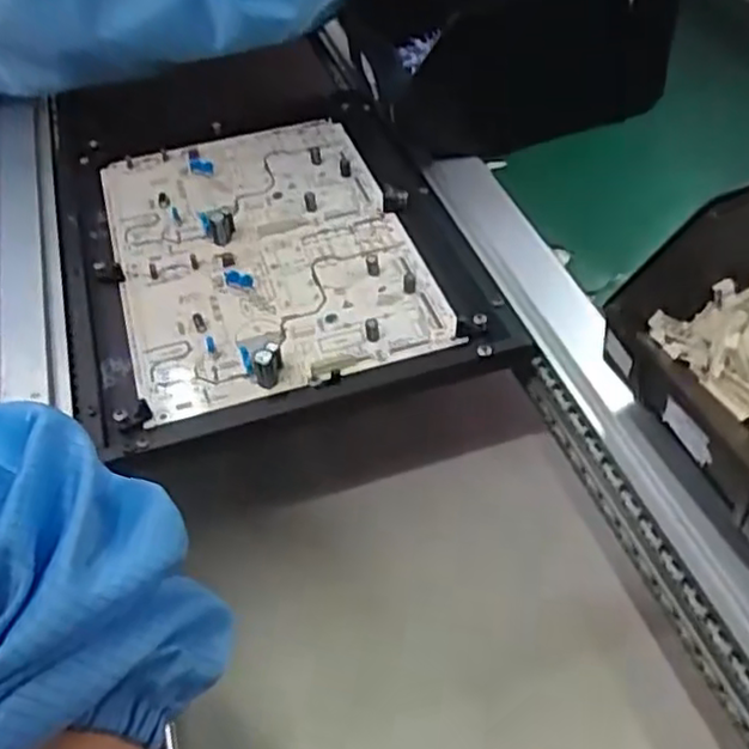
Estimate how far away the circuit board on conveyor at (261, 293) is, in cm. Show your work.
Opposite edges: (133, 378), (446, 297)
Real span ≈ 22.7 cm
Span in the image = √((446 − 133)² + (378 − 297)²) = 323 px
Focal length ≈ 790 px
Distance from the camera = focal length × real span / span in the image = 790 × 22.7 / 323 = 55.5 cm
